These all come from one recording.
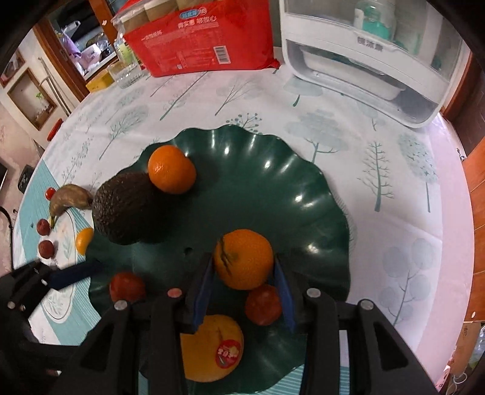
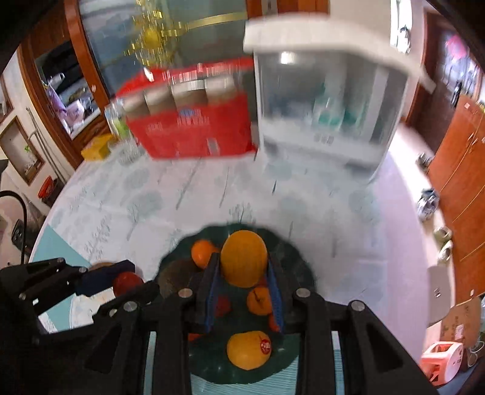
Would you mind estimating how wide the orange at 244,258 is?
0.03 metres
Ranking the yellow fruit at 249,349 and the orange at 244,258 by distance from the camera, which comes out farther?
the yellow fruit
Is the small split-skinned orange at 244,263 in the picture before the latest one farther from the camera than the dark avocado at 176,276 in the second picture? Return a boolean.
false
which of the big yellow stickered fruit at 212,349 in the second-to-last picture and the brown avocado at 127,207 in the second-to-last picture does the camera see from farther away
the brown avocado
